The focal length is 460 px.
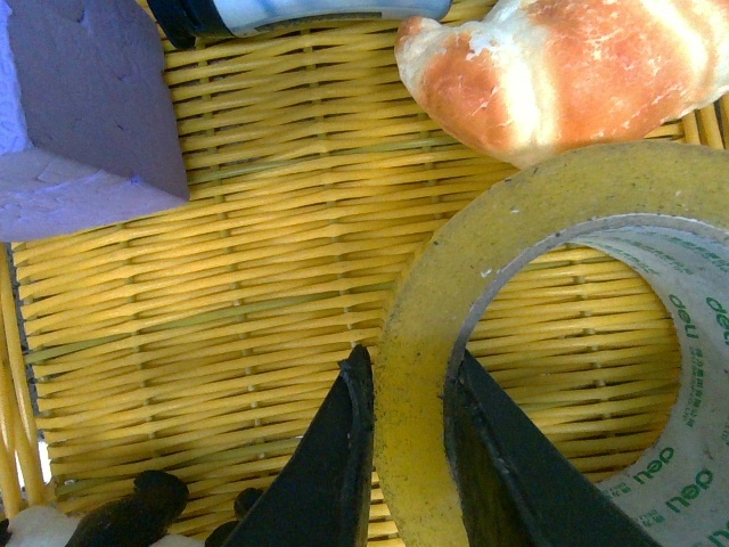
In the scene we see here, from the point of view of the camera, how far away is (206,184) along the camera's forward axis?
14.9 centimetres

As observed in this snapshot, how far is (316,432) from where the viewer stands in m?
0.07

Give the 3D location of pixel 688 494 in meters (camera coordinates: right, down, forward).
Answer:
(0.084, 0.055, 0.117)

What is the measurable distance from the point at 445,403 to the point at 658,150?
0.221 ft

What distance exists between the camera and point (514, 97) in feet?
0.35

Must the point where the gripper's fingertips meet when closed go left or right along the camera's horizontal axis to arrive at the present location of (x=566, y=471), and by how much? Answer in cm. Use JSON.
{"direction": "right", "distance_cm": 1.9}

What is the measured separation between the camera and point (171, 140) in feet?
0.44

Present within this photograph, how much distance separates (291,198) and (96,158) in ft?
0.20

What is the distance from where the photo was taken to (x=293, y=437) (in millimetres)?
147

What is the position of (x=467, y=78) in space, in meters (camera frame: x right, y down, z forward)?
(0.025, -0.048, 0.108)

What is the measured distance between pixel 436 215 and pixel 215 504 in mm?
116

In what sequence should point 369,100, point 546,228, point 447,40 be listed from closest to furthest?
point 546,228 → point 447,40 → point 369,100

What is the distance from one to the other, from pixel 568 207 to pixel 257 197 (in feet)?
0.31

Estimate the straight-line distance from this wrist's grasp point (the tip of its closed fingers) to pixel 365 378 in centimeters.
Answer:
1.7

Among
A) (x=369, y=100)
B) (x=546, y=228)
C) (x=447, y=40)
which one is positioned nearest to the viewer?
(x=546, y=228)

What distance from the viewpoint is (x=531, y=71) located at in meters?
0.10

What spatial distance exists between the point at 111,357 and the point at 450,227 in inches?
4.74

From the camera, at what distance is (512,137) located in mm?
108

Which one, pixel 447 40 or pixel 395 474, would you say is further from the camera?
pixel 447 40

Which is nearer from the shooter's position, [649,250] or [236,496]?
[649,250]

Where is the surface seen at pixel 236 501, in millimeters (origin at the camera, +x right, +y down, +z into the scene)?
(-40, 69, 141)

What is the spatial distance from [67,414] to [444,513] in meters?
0.13

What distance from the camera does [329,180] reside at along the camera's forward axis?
145 millimetres

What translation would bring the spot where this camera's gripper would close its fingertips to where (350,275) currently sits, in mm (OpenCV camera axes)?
(-15, -20, 45)

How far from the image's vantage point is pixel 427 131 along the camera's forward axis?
14.5 cm

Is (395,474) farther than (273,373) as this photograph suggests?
No

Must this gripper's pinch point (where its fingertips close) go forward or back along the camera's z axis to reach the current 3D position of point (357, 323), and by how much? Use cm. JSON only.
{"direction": "forward", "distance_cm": 4.4}
